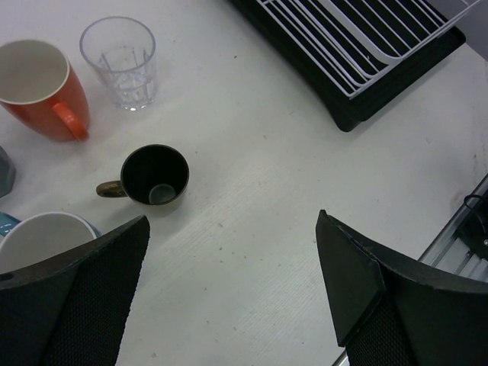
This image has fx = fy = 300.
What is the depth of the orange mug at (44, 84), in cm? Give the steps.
Actual size ≈ 10.1 cm
Endpoints: (44, 42), (44, 135)
Size in the image = 135 - 42 = 93 px
Distance from the camera = focal length · actual size / size in the image = 300 · 10.1 / 93 = 32.6 cm
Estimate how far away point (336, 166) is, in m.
0.434
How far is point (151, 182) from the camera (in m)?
0.362
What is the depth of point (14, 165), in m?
0.362
